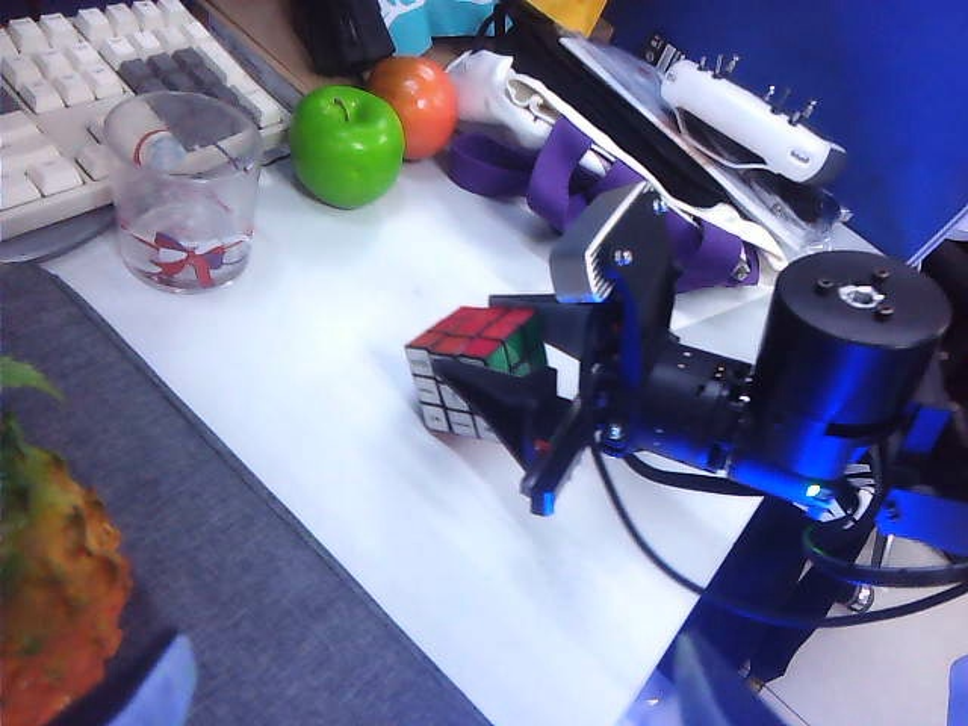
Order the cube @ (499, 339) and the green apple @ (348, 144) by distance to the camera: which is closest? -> The cube.
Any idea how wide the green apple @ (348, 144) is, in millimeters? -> 77 mm.
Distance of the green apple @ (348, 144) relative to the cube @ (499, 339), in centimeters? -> 19.3 cm.
